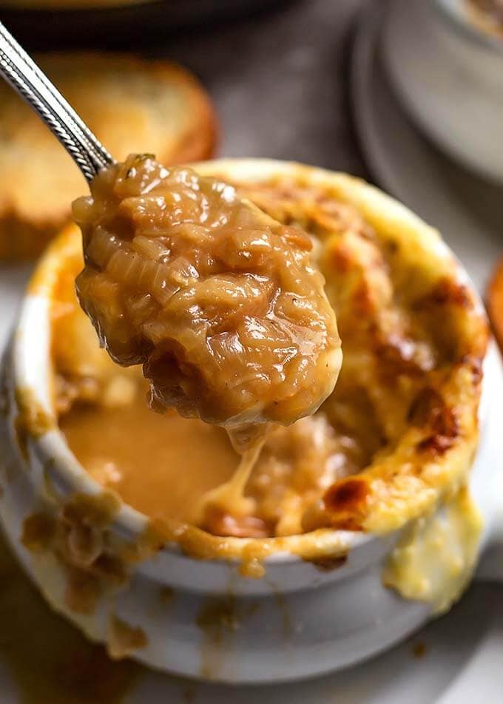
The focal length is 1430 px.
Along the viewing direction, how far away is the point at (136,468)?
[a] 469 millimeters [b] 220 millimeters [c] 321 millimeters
c

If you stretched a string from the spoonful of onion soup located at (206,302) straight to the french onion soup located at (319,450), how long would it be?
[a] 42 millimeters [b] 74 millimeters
b

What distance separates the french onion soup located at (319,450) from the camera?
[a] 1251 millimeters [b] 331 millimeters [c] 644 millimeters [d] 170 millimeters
b

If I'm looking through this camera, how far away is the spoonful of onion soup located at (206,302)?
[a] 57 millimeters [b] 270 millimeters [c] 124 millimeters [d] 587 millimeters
b

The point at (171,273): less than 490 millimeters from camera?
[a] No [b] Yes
b

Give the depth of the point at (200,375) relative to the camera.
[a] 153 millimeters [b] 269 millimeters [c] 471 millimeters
b

